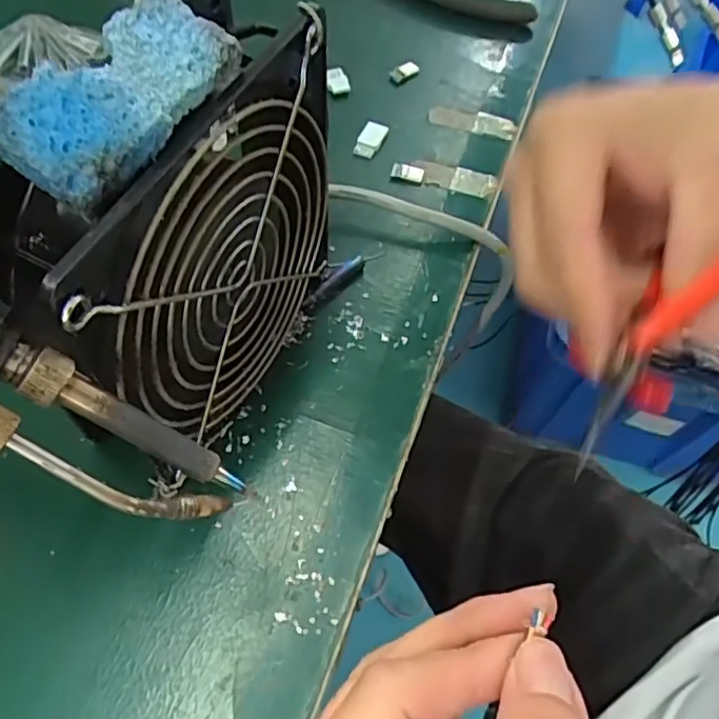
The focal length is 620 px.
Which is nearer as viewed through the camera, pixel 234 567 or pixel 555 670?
pixel 555 670

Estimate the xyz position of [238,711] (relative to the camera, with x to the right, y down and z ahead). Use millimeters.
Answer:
(-39, 114, 195)

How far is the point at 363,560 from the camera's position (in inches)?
8.73

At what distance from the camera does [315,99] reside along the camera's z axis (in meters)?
0.205

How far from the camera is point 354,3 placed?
39.8cm

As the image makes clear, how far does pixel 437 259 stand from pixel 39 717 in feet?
0.773

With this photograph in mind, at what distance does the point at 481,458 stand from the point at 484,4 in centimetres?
30.8

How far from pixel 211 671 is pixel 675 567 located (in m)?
0.358

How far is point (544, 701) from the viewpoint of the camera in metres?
0.141

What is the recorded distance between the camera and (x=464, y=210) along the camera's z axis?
0.311 m

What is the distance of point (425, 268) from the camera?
28.7 centimetres

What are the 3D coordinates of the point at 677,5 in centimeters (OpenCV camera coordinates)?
(22.1, -24.6, 46.1)

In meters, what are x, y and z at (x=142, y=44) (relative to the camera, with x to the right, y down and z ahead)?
(-0.054, -0.078, 0.157)

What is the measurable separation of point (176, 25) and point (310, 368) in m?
0.136

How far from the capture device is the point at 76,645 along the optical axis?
0.662 ft

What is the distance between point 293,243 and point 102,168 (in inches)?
3.81

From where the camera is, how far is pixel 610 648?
0.419 metres

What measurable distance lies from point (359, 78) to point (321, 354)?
17.8 cm

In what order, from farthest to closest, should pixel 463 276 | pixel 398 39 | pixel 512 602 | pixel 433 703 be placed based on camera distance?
pixel 398 39 > pixel 463 276 > pixel 512 602 > pixel 433 703

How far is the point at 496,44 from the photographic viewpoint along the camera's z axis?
371mm

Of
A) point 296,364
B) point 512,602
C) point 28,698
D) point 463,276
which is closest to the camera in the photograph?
point 512,602

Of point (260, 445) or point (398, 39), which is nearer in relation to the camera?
point (260, 445)

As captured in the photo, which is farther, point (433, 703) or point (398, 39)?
point (398, 39)
